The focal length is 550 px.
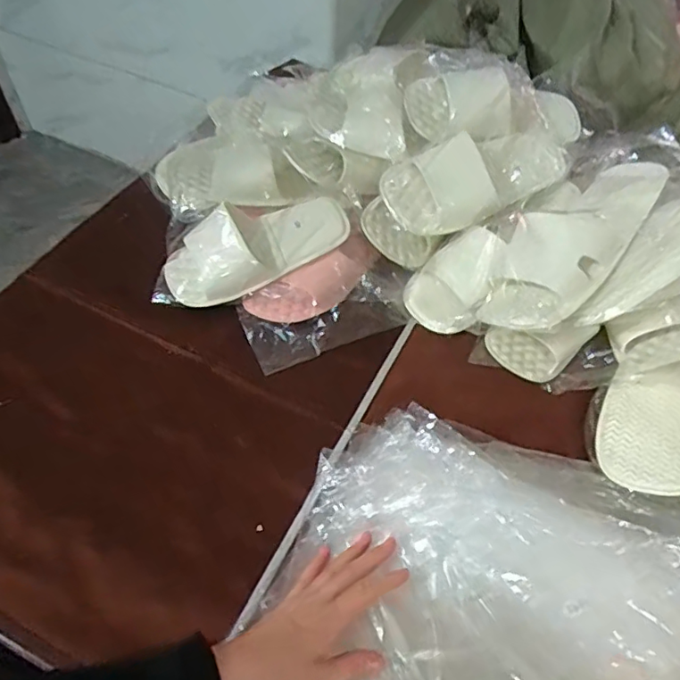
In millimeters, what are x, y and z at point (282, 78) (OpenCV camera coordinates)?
(-90, -409, 885)

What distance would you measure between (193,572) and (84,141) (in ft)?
7.428

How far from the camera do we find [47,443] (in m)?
0.571

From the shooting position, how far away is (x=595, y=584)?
445 millimetres

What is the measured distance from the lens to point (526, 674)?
0.426 meters

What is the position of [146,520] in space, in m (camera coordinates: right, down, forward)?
(-0.184, 0.172, 0.521)

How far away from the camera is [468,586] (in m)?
0.469

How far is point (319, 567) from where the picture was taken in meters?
0.485

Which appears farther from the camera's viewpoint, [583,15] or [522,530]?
[583,15]

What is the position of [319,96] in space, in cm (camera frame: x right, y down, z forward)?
(-2.8, -34.6, 80.2)

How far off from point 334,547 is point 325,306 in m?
0.287

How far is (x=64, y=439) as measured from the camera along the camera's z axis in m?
0.574

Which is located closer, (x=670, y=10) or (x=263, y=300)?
(x=263, y=300)

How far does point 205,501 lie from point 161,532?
4.8 centimetres

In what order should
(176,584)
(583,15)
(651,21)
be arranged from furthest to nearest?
(651,21)
(583,15)
(176,584)

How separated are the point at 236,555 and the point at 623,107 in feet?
5.370

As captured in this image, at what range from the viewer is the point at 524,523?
0.467m

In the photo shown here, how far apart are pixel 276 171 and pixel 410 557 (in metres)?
0.479

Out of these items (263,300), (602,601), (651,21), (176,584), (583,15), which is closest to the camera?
(602,601)

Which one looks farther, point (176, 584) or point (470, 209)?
point (470, 209)

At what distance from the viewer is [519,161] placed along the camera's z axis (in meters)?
0.714

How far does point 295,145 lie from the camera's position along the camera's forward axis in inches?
28.79

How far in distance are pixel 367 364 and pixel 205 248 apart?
0.242 meters
